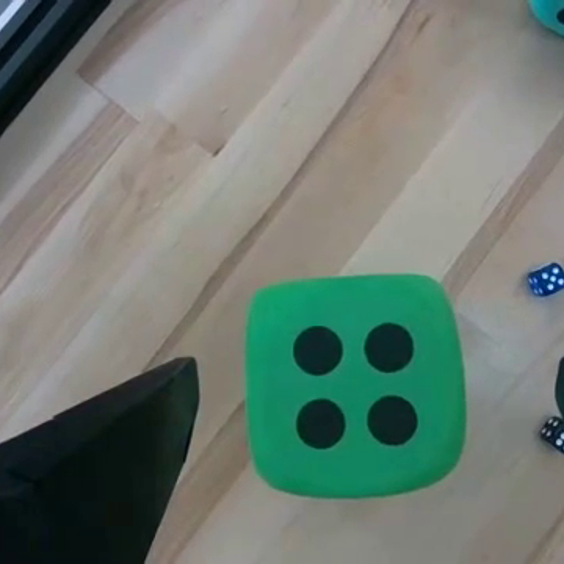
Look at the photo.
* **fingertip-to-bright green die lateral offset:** Left 0.3 cm
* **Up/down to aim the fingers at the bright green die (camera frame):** Down
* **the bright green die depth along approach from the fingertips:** 5.9 cm
